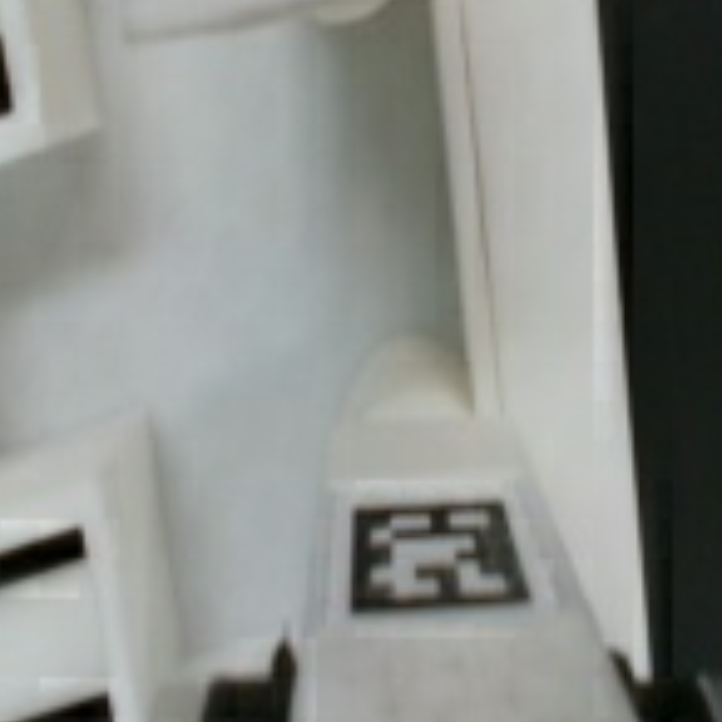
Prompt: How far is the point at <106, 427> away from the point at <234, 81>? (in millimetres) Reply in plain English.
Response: distance from the point at <106, 427> to the point at <234, 81> is roughly 46 mm

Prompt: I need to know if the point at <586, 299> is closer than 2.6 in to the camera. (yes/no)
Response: no

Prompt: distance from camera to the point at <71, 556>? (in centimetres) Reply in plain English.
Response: The distance between the lens and the point at <71, 556> is 16.5 cm.

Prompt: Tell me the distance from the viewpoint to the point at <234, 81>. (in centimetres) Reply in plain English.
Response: The camera is separated from the point at <234, 81> by 15.2 cm.

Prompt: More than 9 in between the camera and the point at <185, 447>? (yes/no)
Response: no

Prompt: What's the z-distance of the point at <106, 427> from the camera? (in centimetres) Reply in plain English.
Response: Seen from the camera, the point at <106, 427> lies at a depth of 15.8 cm.

